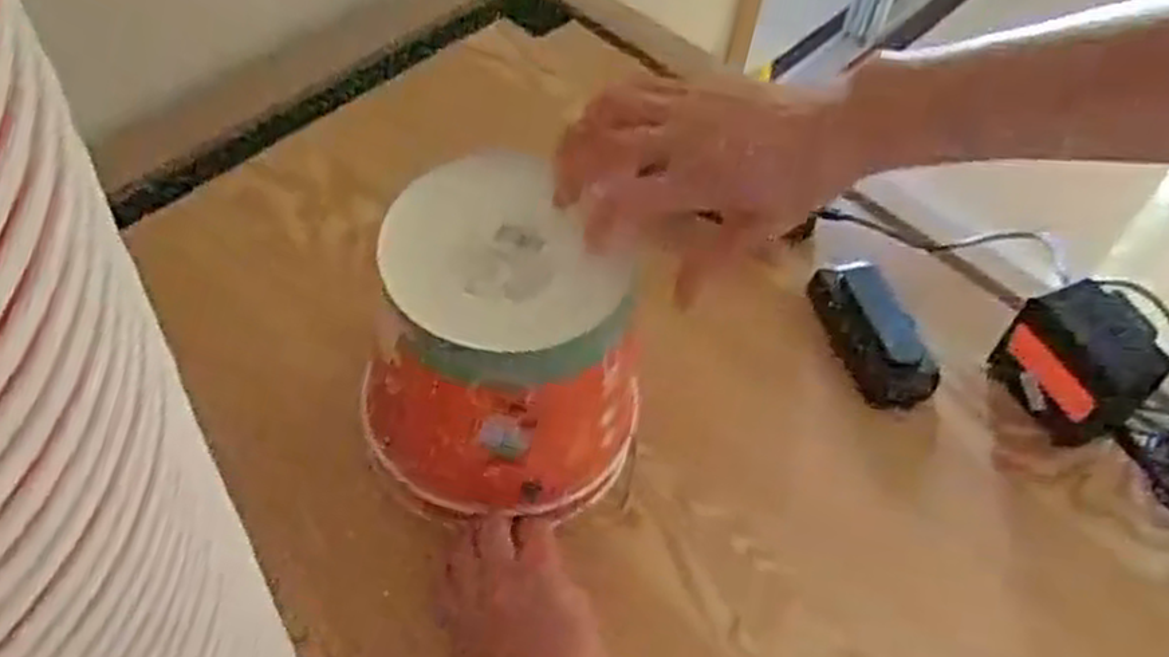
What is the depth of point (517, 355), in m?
0.497
